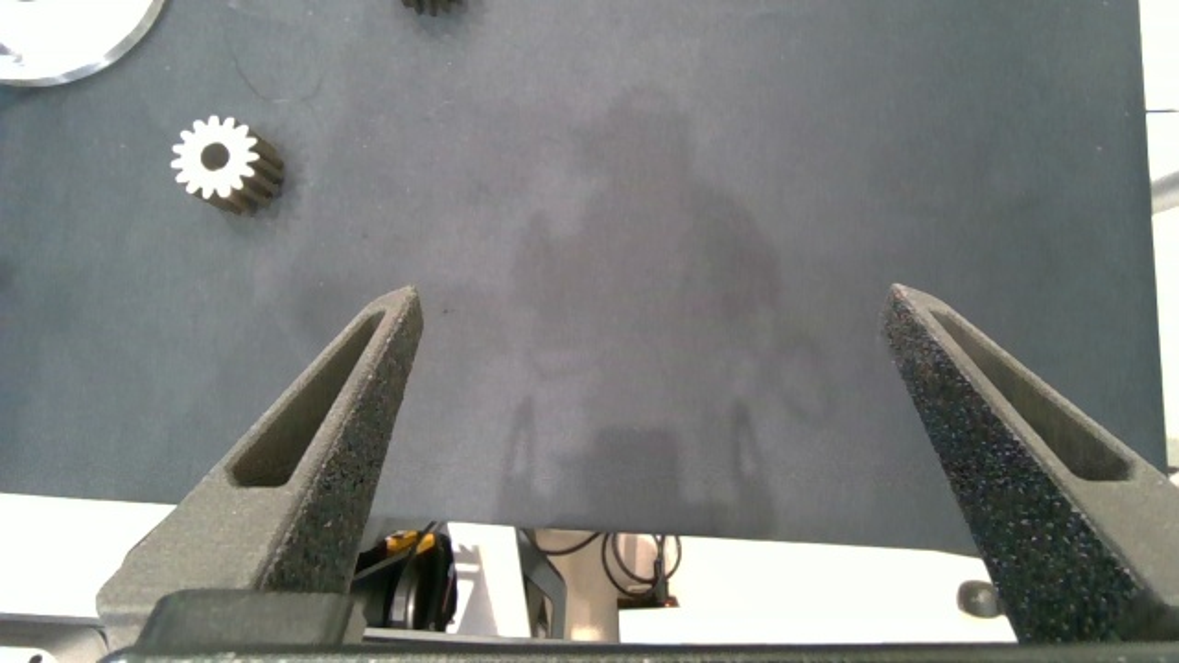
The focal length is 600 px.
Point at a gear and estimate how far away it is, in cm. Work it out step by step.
Pixel: (227, 162)
Edge pixels: (210, 201), (247, 127)
Apparent size = √((247 - 210)² + (201 - 127)²) = 83 px
Physical size ≈ 4.0 cm
Distance from the camera = focal length · physical size / apparent size = 600 · 4.0 / 83 = 28.9 cm
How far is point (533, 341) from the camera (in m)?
0.301
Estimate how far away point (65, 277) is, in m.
0.308
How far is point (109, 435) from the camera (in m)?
0.298
